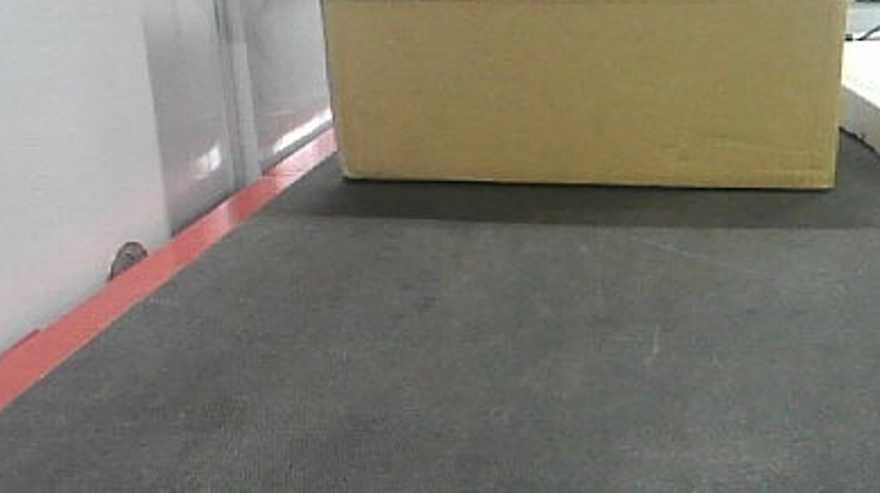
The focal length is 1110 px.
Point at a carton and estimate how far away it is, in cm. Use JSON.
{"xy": [521, 39], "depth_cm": 95.9}
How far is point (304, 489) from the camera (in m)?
0.51
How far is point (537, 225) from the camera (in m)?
0.90
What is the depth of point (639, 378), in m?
0.61
